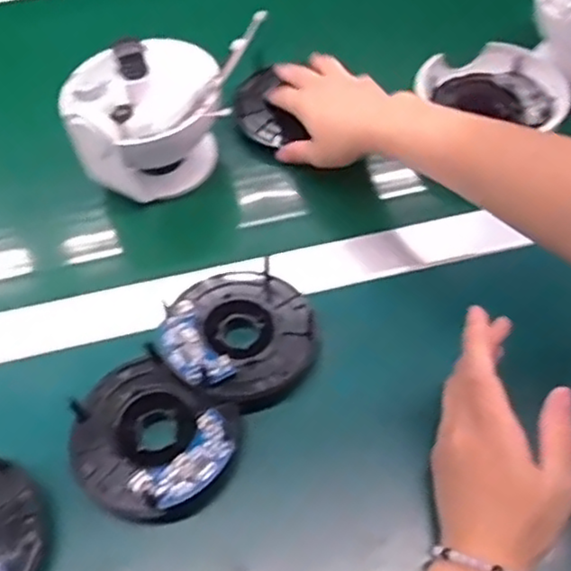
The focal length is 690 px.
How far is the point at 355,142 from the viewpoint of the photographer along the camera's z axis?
0.492 meters

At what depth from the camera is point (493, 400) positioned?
1.150ft

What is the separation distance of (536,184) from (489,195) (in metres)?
0.035

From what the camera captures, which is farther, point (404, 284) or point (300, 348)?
point (404, 284)

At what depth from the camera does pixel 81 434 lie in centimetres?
42.8

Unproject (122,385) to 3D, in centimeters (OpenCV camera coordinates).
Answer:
(-10.5, 6.5, 44.2)

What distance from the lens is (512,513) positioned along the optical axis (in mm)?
346

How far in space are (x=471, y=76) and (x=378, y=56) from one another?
353 mm

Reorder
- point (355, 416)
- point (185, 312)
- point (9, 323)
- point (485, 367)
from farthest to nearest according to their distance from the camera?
point (355, 416) → point (9, 323) → point (185, 312) → point (485, 367)

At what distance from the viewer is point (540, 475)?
0.343 metres

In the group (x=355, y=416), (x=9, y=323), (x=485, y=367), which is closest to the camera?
(x=485, y=367)

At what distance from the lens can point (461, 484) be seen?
0.363m

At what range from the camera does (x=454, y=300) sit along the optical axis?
515mm

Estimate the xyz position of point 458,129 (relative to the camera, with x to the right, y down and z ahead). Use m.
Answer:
(0.111, -0.100, 0.436)

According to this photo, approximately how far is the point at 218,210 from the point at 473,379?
31.0 cm

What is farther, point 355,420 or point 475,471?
point 355,420

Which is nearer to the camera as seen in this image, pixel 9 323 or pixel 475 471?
pixel 475 471

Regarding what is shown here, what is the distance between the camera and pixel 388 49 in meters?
0.925

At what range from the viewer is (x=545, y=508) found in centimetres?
34.1

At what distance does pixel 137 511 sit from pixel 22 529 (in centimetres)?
6.7

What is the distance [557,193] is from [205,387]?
23.8 centimetres

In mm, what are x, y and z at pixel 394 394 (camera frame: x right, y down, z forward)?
(88, 88, 558)

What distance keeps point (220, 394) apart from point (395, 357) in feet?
0.562
